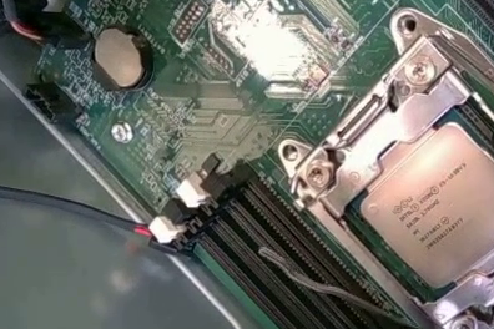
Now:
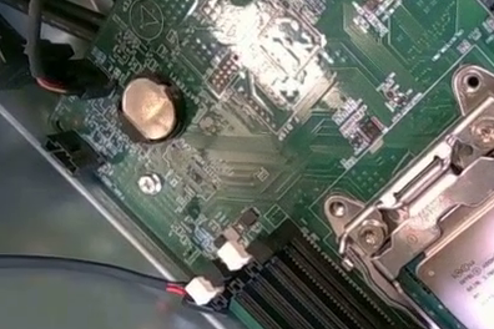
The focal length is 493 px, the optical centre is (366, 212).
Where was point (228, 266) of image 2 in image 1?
[187, 203]
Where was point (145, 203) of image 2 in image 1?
[118, 152]
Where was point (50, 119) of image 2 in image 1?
[33, 72]
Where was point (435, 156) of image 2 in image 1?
[374, 94]
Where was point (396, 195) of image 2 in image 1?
[339, 134]
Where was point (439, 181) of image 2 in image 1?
[378, 119]
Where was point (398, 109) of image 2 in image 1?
[342, 52]
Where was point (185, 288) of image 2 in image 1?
[149, 227]
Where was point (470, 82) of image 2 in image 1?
[408, 26]
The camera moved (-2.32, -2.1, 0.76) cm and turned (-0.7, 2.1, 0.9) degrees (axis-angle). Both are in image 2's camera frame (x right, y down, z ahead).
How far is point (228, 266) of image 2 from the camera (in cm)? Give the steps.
In image 1: (187, 203)
Lens distortion: small
With the camera's turn undone = (187, 203) rotated by (0.7, -2.1, -0.9) degrees = (166, 200)
Parallax in y = 200 - 266 = -66 px
Pixels from centre = 200 - 212 = -12 px
Depth = (focal length * move down - pixels from centre * move ahead) / parallax = (493 * (-2.1) - (-12) * 0.76) / (-66) = (-1035.3 - (-9.12)) / (-66) = -1026.18 / (-66) = 15.5 cm
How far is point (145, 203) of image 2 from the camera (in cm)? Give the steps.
In image 1: (118, 152)
Lens distortion: small
With the camera's turn undone = (118, 152) rotated by (0.7, -2.1, -0.9) degrees = (94, 149)
Parallax in y = 149 - 203 = -54 px
Pixels from centre = 149 - 212 = -63 px
Depth = (focal length * move down - pixels from centre * move ahead) / parallax = (493 * (-2.1) - (-63) * 0.76) / (-54) = (-1035.3 - (-47.88)) / (-54) = -987.42 / (-54) = 18.3 cm
